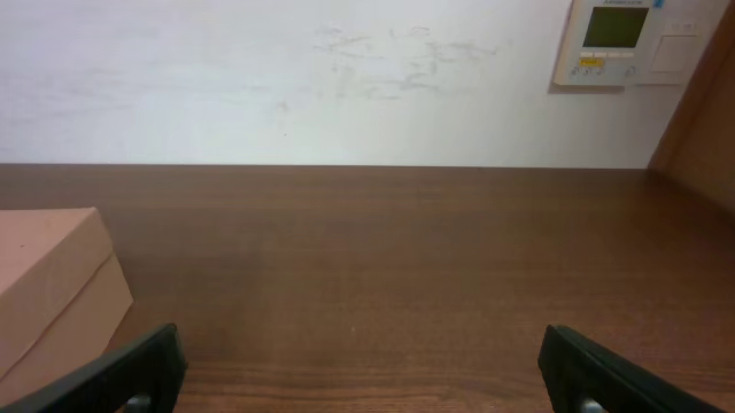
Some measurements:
The spot at pixel (581, 148): less than 100 centimetres from camera?
Answer:
yes
what depth is the spot at pixel (311, 371) at
Answer in centimeters. No need to be exact.
Answer:
28 centimetres
Give the range difference of the spot at pixel (446, 187) relative to the spot at pixel (139, 347). Answer in centimeters. No need to be exact.
Answer:
49 centimetres
Of the spot at pixel (655, 320) and the spot at pixel (36, 184), is the latter farther from the camera?
Answer:
yes
Please give distance of the spot at pixel (655, 320) from the spot at pixel (311, 371). Answer in centimeters. No need to be exact.
Answer:
31 centimetres
